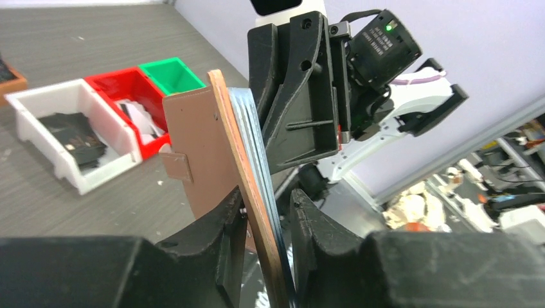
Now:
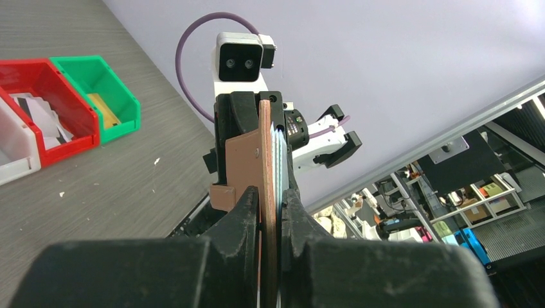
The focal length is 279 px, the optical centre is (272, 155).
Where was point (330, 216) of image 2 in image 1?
[422, 194]
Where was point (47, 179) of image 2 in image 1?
[148, 170]
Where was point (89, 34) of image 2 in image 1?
[167, 41]
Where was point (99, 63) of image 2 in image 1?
[178, 63]
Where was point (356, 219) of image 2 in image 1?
[455, 197]
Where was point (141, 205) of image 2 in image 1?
hidden
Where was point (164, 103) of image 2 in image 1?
hidden
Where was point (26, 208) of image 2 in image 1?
[135, 195]
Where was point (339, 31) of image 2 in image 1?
out of view
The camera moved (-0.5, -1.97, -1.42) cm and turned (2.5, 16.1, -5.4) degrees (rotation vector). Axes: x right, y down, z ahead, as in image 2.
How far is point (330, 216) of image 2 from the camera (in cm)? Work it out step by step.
Match in image 1: (422, 194)
Lens distortion: small
Corrected for the turn = (422, 194) rotated by (-2.5, -16.1, 5.4) degrees = (329, 211)
Parallax in y = 211 - 216 = -5 px, too small to triangulate
Depth by eye ≈ 107.8 cm
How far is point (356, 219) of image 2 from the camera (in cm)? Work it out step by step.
Match in image 1: (455, 197)
Lens distortion: small
Corrected for the turn = (455, 197) rotated by (-2.5, -16.1, 5.4) degrees = (355, 215)
Parallax in y = 215 - 219 = -4 px, too small to triangulate
Depth by eye ≈ 153.1 cm
